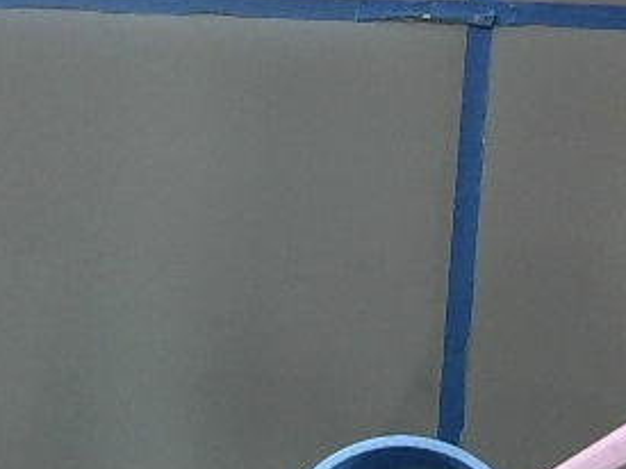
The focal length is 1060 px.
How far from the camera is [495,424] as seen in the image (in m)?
0.397

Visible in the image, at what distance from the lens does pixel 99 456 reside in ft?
1.379

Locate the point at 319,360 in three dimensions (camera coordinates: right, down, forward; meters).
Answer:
(0.003, 0.049, 0.411)

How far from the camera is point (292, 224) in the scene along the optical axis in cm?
41.9

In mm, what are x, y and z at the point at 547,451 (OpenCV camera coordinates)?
(88, 82, 392)

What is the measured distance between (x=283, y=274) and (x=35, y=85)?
5.11 inches

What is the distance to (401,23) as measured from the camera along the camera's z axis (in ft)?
1.386

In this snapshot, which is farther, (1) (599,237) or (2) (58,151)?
(2) (58,151)

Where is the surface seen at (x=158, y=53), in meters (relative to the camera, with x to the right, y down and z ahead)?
(-0.062, -0.073, 0.437)

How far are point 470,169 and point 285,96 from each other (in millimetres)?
79

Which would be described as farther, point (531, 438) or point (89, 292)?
point (89, 292)

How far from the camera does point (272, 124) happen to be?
0.426 meters

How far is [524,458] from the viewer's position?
0.393 meters

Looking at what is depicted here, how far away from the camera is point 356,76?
16.65 inches

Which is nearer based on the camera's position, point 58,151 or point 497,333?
point 497,333

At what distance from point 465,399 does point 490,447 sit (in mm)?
20

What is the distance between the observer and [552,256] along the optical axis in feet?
1.316

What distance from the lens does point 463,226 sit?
0.408 meters

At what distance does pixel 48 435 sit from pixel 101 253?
7.4 centimetres

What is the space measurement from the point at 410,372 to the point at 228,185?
0.103 meters

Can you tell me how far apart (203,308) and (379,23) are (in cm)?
13.3
